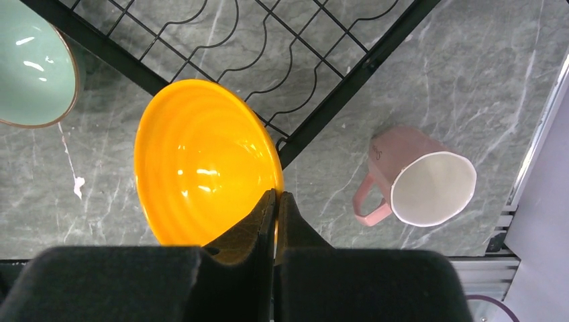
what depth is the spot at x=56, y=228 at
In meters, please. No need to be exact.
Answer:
0.40
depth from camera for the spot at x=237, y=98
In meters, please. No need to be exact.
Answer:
0.15
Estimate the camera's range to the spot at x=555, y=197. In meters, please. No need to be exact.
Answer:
0.41
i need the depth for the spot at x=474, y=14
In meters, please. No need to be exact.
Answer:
0.32
